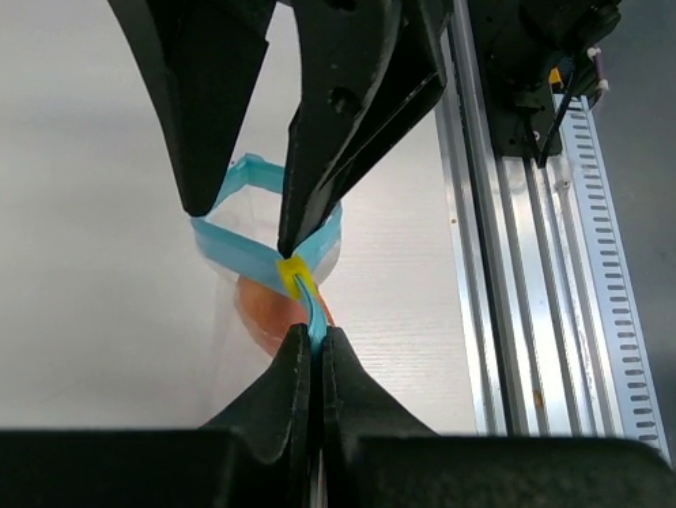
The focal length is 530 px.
- Tell me which of pixel (603, 236) and pixel (17, 100) is more distant from the lens.
= pixel (603, 236)
- Does the teal-blue zipper strip at (314, 315) or pixel (366, 390) sit farther from the camera?
= teal-blue zipper strip at (314, 315)
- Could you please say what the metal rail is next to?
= The metal rail is next to the pale work surface, on its right side.
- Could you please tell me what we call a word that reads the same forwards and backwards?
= A palindrome
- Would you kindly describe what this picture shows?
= Black robotic grippers are handling a clear bag with a teal-blue strip around its opening and a yellow piece attached, with a reddish-orange object below the strip, on a pale surface beside a metal rail.
- Which would the camera see as farther away: pixel (460, 189) or pixel (385, 384)?
= pixel (460, 189)
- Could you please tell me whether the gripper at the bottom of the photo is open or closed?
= The gripper at the bottom is closed, with its tips pinched together.
- How far away from the viewer does pixel (465, 309) sit (millimetres)? Just the number.
= 447
